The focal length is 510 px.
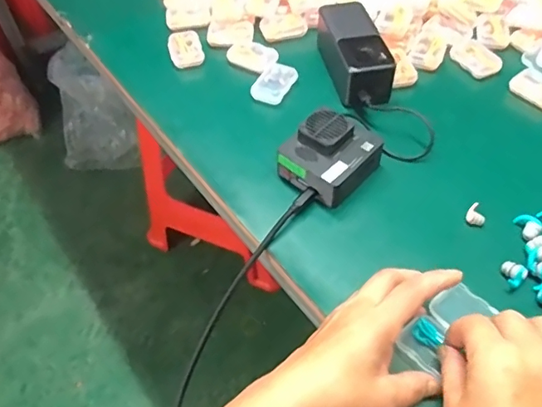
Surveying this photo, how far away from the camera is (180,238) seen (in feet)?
4.408

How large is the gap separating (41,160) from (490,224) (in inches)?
56.10

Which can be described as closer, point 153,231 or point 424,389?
point 424,389

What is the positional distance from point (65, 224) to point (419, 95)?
1.110 metres

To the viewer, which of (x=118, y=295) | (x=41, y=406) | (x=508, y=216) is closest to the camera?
(x=508, y=216)

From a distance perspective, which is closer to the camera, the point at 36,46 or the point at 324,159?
the point at 324,159

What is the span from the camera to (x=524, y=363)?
29.4cm

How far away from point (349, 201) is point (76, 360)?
0.914m

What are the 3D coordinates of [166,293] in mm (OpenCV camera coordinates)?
(-247, 213, 1208)

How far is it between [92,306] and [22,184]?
0.511 meters

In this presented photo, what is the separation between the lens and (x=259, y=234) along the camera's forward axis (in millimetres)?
449

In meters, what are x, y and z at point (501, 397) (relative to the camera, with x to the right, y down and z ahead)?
(0.129, 0.109, 0.286)

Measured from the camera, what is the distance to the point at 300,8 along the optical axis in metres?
0.641

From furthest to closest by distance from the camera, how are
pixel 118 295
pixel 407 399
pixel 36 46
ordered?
1. pixel 36 46
2. pixel 118 295
3. pixel 407 399

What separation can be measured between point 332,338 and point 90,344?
38.46 inches

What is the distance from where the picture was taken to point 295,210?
0.459m

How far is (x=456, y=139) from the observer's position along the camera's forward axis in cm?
53.5

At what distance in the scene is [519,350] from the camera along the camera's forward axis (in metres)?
0.299

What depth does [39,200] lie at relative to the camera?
145.4cm

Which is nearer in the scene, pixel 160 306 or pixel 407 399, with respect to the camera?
pixel 407 399

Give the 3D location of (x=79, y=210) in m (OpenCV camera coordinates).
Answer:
(-0.533, 0.020, 1.421)

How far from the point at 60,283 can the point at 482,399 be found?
120.5 centimetres

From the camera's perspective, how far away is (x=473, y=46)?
0.603 meters
